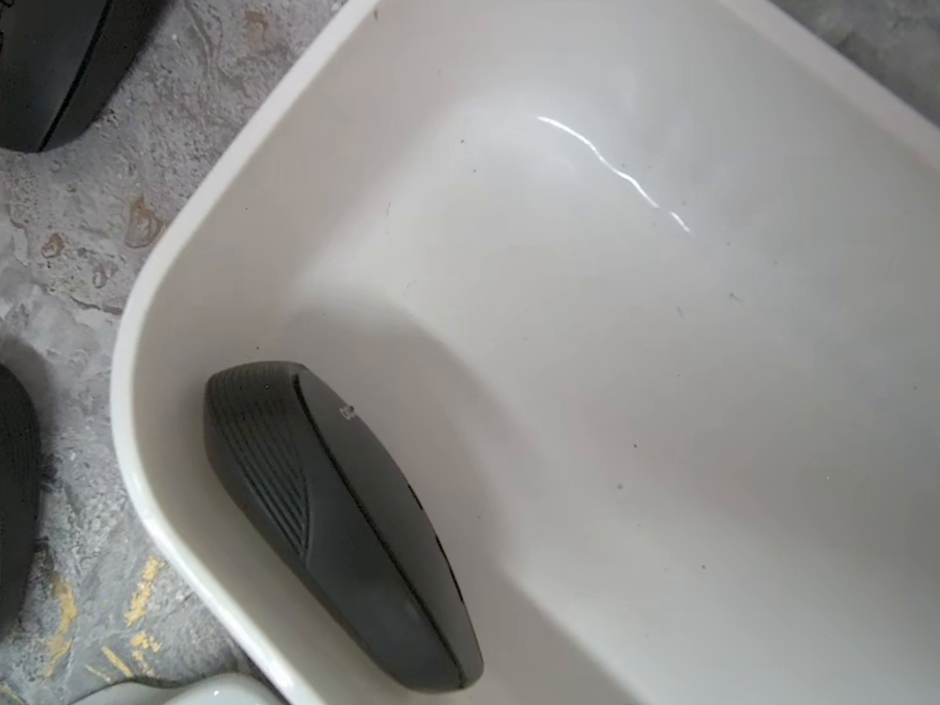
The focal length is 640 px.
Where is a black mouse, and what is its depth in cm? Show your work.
Location: (343, 531)
Endpoints: (225, 370), (474, 680)
Span in pixels = √((474 - 225)² + (680 - 370)²) = 398 px
Actual span ≈ 9.1 cm
Depth = focal length · actual span / span in pixels = 640 · 9.1 / 398 = 14.6 cm
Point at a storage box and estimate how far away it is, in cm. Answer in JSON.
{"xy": [132, 412], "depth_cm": 14.8}
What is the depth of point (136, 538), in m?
0.216
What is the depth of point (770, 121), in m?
0.161
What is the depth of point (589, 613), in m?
0.191
